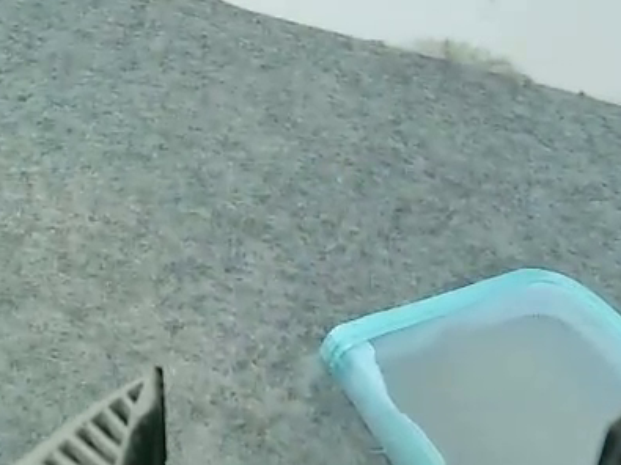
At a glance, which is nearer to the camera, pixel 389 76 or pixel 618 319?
pixel 618 319

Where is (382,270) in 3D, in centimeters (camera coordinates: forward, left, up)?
(28.7, -2.9, -1.6)

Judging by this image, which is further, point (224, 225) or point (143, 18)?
point (143, 18)

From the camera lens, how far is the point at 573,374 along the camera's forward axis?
269 millimetres

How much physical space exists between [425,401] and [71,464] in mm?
170

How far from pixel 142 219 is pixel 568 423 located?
0.576 feet

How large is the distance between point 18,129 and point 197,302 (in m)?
0.11

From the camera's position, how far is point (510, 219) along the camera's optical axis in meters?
0.33

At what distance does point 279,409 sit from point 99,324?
0.07 m

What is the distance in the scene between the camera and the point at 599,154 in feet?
1.23

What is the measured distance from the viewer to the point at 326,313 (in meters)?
0.27

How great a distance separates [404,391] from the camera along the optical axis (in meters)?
0.25

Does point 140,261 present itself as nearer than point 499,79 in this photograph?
Yes

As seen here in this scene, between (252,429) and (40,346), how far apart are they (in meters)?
0.08

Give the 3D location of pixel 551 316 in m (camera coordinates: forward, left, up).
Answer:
(0.285, -0.093, -0.033)

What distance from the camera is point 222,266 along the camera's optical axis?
275 mm

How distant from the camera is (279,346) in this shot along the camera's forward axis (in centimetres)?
25.5

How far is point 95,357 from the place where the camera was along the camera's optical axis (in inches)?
9.25

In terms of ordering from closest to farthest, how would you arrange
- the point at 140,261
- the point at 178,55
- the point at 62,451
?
the point at 62,451 → the point at 140,261 → the point at 178,55

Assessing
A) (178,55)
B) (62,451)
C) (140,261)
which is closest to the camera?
(62,451)

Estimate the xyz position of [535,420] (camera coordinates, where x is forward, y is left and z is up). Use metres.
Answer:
(0.252, -0.078, -0.066)

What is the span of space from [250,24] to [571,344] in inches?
9.13

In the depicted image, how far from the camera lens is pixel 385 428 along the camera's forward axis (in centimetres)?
23.6
